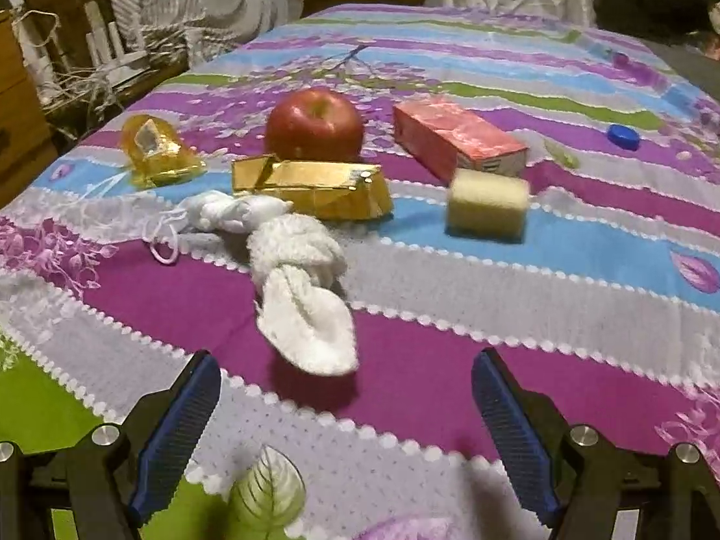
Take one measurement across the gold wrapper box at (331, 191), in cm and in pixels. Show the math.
True span ~ 9.5 cm
Endpoints: (232, 184), (390, 196)
Span in the image = sqrt((390 - 232)**2 + (196 - 184)**2) = 158 px
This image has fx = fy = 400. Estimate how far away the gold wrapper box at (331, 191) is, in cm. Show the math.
Depth = focal length * true span / span in the image = 400 * 9.5 / 158 = 24.1 cm
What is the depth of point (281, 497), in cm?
12.1
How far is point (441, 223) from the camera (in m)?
0.24
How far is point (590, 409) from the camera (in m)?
0.13
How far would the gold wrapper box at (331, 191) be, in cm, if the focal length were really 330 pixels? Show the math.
Depth = focal length * true span / span in the image = 330 * 9.5 / 158 = 19.8 cm
